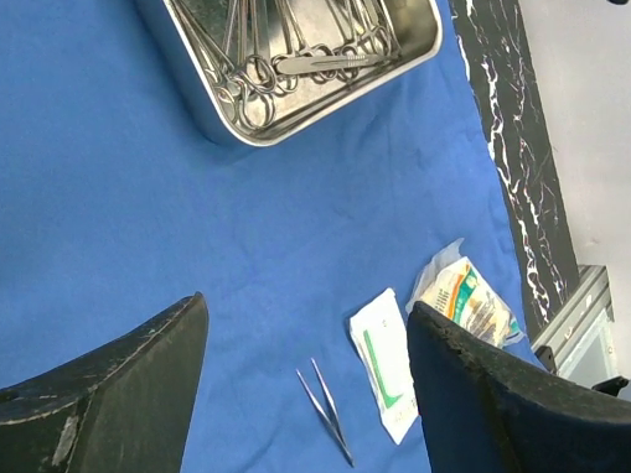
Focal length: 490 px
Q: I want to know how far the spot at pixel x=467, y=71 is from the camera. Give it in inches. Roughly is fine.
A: Estimated at 20 in.
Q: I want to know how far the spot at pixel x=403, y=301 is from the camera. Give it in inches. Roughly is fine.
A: Estimated at 17 in.
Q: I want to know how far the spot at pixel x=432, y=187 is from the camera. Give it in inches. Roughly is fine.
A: Estimated at 18 in.
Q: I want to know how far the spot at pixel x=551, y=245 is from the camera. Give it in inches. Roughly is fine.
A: Estimated at 25 in.
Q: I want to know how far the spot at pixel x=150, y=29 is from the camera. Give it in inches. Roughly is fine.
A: Estimated at 11 in.
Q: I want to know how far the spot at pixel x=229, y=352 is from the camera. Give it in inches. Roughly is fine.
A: Estimated at 13 in.
